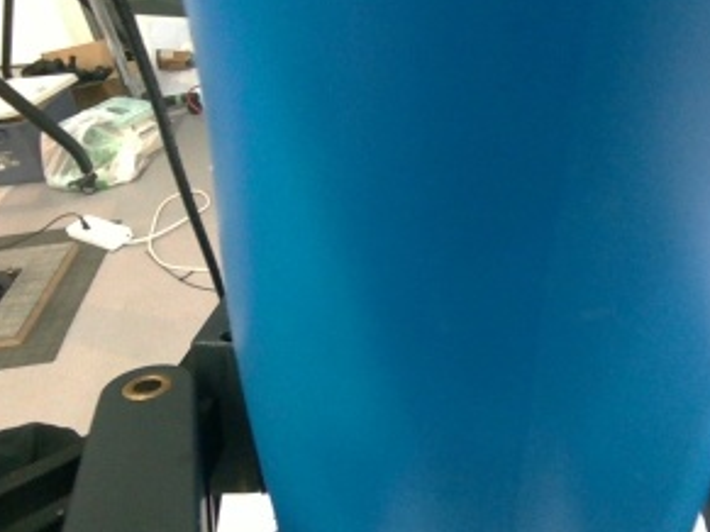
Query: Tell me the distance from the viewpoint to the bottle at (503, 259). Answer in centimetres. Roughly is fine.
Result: about 4 cm
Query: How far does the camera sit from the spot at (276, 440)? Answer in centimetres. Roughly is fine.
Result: about 6 cm
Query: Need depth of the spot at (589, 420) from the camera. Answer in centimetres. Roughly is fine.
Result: about 5 cm
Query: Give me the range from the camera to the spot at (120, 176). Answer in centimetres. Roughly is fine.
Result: about 220 cm
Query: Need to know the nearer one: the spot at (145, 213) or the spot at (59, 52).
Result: the spot at (145, 213)
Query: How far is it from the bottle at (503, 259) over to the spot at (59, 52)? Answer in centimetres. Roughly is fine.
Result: about 335 cm
